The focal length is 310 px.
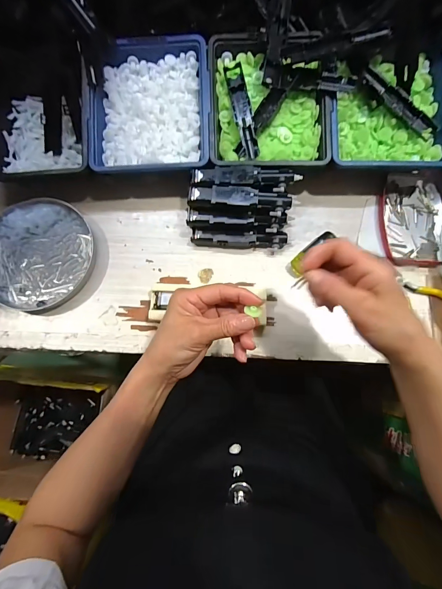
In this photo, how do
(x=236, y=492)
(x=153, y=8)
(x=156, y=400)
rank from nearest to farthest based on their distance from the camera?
(x=236, y=492) < (x=156, y=400) < (x=153, y=8)

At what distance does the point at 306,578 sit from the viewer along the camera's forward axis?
0.654ft

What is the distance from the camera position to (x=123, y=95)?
39.1 cm

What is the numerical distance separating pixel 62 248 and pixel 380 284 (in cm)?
37.5

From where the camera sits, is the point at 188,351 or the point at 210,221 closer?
the point at 188,351

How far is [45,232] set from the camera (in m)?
0.410

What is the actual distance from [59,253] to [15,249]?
0.061 metres

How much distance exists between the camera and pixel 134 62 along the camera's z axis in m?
0.388

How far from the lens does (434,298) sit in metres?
0.377

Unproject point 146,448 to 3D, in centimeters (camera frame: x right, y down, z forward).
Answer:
(-10.4, 21.5, 43.0)

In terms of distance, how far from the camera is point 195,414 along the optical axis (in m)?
0.454

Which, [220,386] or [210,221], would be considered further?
[220,386]

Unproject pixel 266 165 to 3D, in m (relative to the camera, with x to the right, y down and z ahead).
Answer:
(0.054, -0.154, 0.364)

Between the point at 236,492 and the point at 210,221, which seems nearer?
the point at 236,492

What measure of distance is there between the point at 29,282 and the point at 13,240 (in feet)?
0.203

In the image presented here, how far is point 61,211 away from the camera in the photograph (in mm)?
412

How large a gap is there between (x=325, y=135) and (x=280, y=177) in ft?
0.245

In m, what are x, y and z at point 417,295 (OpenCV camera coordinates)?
(0.245, 0.001, 0.381)

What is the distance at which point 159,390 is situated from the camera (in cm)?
29.0

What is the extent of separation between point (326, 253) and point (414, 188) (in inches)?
10.06

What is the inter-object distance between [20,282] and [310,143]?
0.407m

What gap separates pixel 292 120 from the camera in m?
0.385

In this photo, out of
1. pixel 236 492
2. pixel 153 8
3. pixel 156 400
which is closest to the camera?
pixel 236 492
